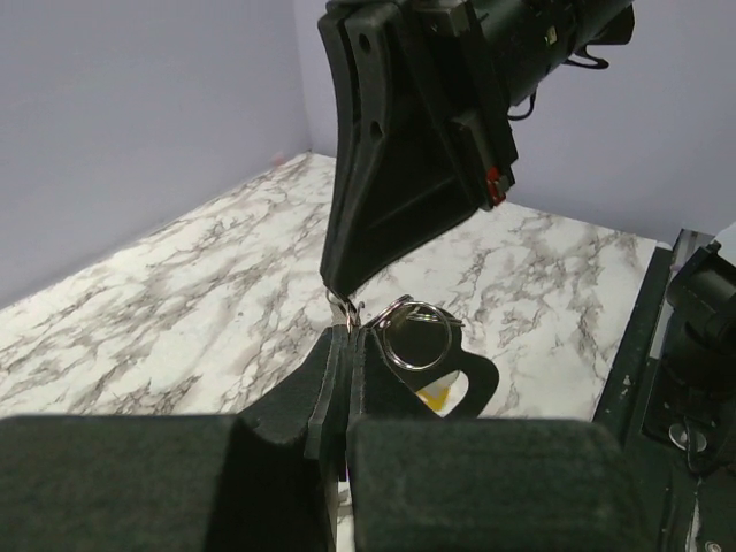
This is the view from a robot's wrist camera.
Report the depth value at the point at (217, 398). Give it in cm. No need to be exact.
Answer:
48 centimetres
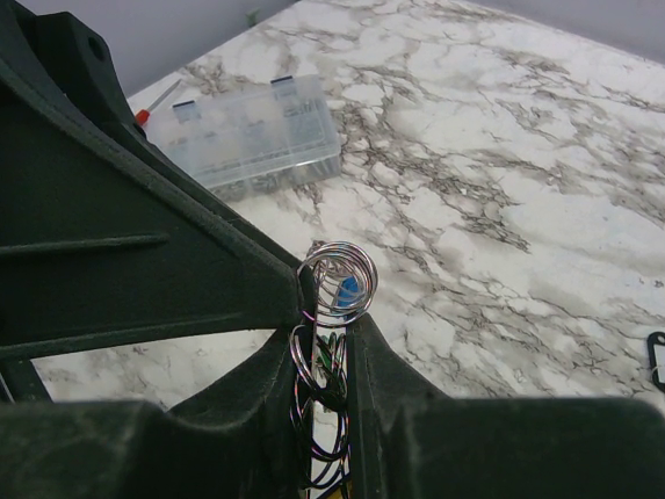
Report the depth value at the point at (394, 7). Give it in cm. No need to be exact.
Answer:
69 centimetres
